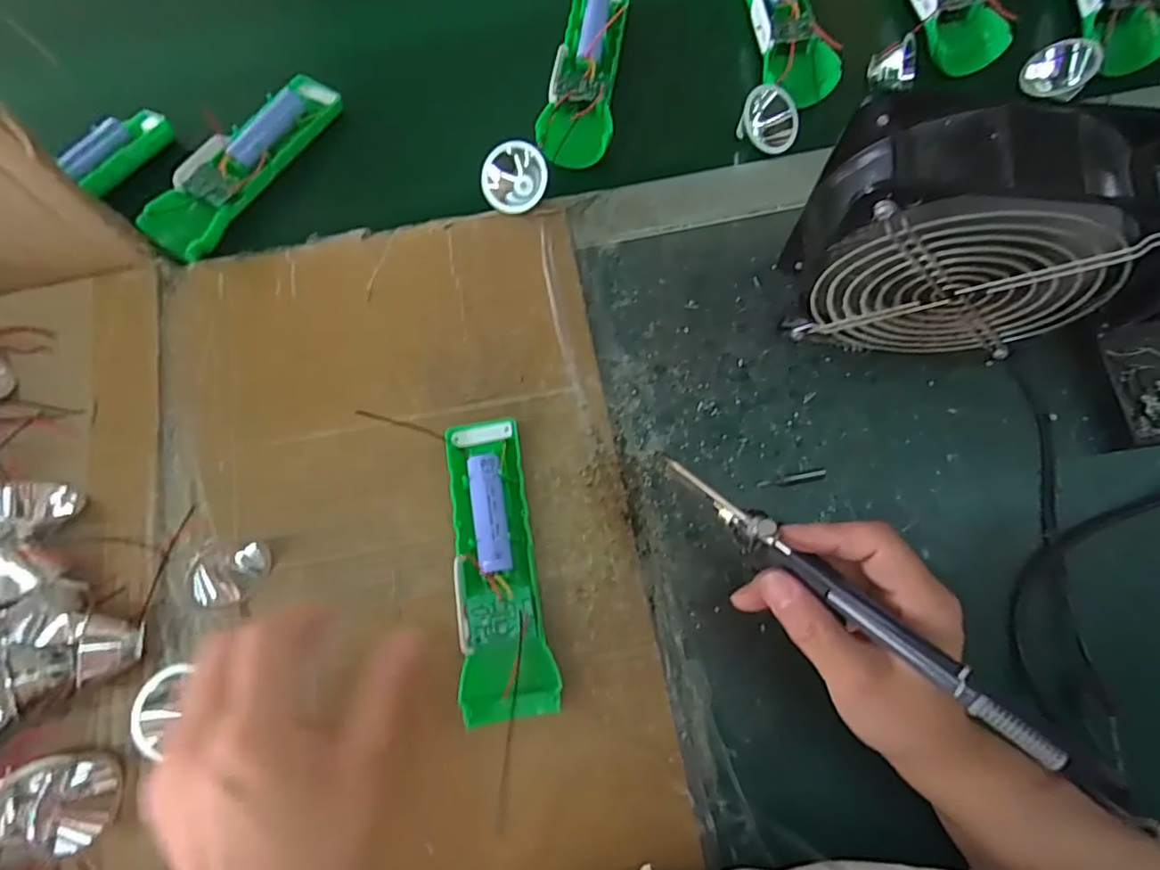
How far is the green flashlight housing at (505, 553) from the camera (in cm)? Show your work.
Opposite edges: (460, 425), (513, 720)
Real span ≈ 16.3 cm
Span in pixels = √((513 - 460)² + (720 - 425)²) = 300 px
Focal length ≈ 610 px
Distance from the camera = focal length · real span / span in pixels = 610 · 16.3 / 300 = 33.1 cm
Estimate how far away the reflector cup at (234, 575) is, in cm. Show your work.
Opposite edges: (187, 572), (270, 572)
Real span ≈ 4.6 cm
Span in pixels = 270 - 187 = 83 px
Distance from the camera = focal length · real span / span in pixels = 610 · 4.6 / 83 = 33.8 cm
